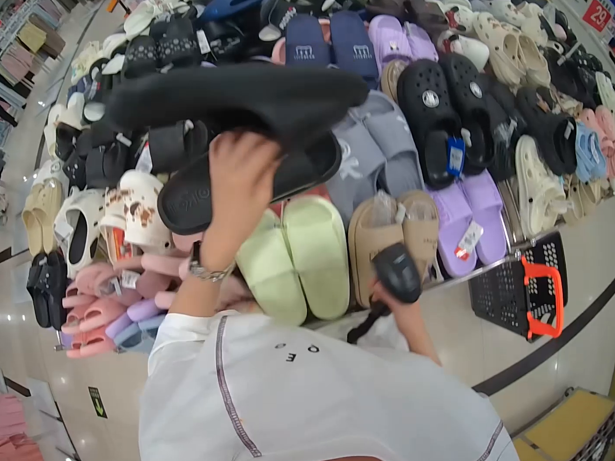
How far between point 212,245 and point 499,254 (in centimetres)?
62.1

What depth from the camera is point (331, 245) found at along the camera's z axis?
1.601 feet

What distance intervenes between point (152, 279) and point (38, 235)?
528 mm

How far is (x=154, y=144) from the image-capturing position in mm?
482

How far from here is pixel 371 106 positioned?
0.50 meters

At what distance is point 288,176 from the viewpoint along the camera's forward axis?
0.33 m

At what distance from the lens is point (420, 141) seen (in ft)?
1.65

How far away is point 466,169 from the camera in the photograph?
549 mm

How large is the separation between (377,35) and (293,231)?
0.51m

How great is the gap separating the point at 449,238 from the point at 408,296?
9.86 inches

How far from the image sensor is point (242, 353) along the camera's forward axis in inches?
9.63

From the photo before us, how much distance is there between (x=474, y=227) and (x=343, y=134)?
37.6 cm

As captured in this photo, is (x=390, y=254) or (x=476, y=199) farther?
(x=476, y=199)

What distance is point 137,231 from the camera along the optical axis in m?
0.51

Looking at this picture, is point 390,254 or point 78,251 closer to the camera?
point 390,254

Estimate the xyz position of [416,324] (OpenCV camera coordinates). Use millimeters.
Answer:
(172, 144, 373)

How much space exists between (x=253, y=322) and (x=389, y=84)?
22.14 inches

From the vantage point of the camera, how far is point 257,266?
480 mm

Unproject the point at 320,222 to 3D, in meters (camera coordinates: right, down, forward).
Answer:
(0.024, -0.014, 0.493)

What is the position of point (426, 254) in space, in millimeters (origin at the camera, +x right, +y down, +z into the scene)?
(238, 48, 493)
